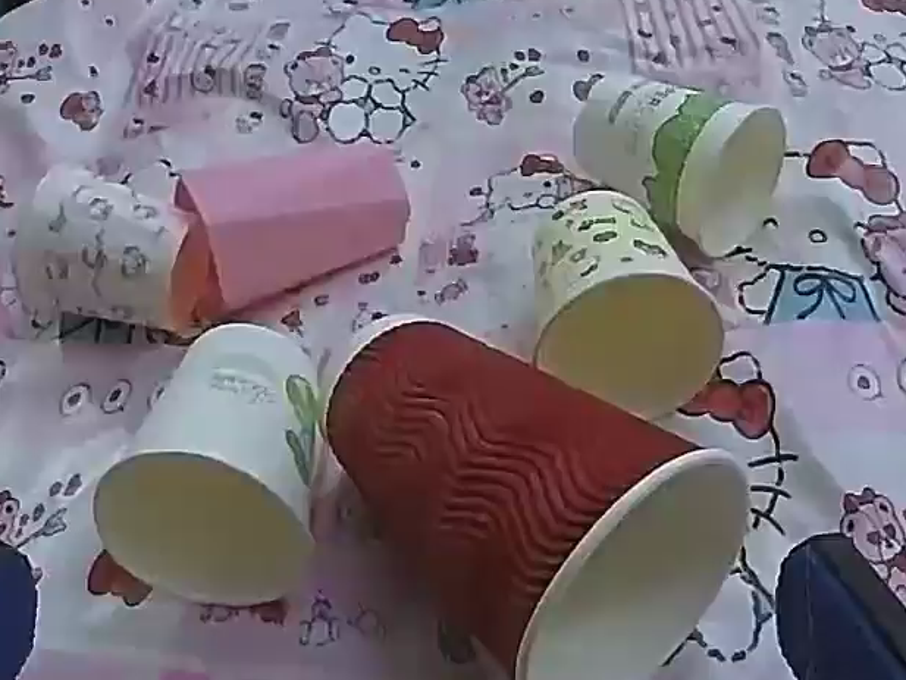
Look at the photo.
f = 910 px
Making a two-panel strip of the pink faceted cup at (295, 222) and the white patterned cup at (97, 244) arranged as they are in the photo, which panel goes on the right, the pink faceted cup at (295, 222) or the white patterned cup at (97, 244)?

The pink faceted cup

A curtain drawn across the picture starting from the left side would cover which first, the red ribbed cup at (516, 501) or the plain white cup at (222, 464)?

The plain white cup

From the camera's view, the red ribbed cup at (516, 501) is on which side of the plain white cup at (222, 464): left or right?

Right

